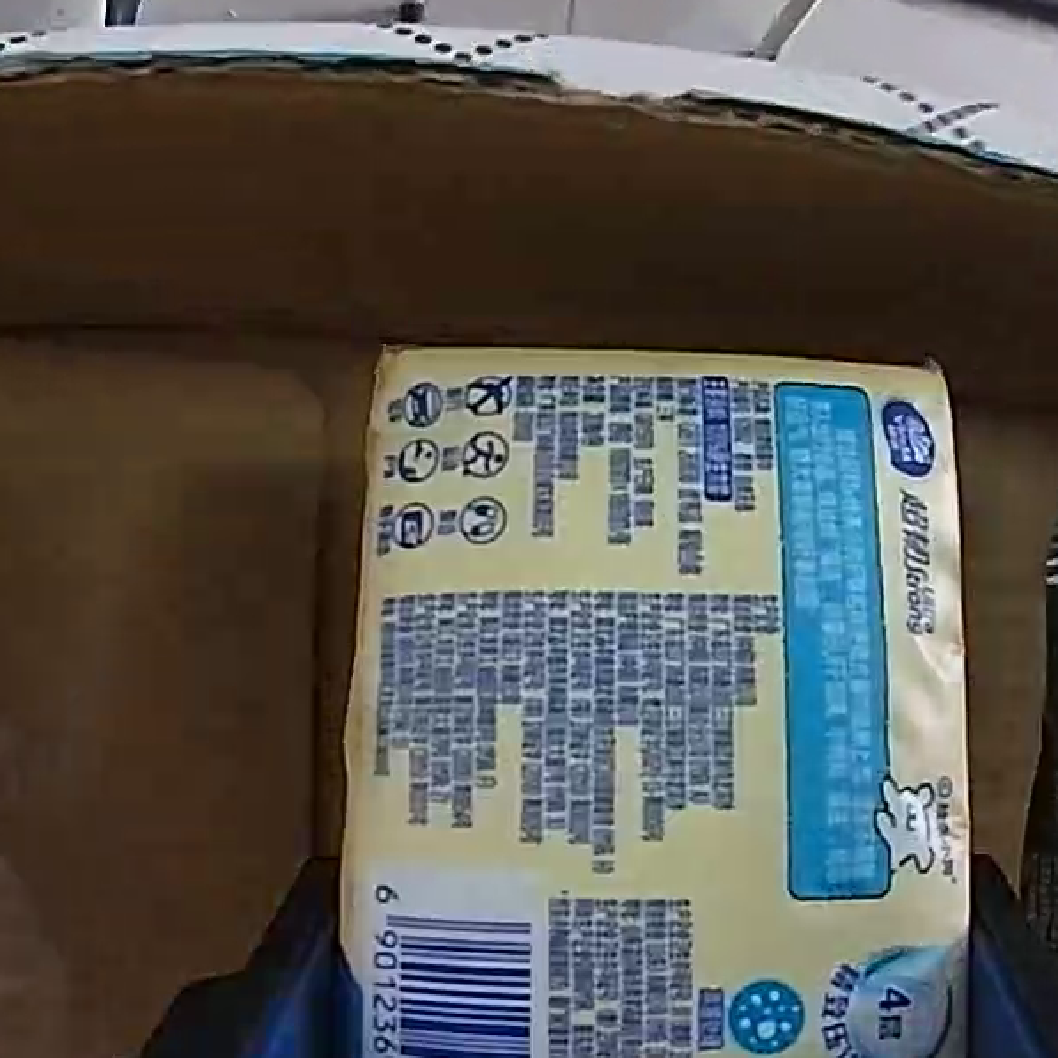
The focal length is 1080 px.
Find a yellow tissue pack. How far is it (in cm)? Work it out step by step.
Location: (658, 706)
Opposite edges: (348, 803), (968, 803)
Apparent size = 968 - 348 = 620 px
Physical size ≈ 6.0 cm
Distance = focal length * physical size / apparent size = 1080 * 6.0 / 620 = 10.5 cm
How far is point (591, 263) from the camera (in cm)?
13.3
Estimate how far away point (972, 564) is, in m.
0.22
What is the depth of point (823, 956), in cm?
9.7
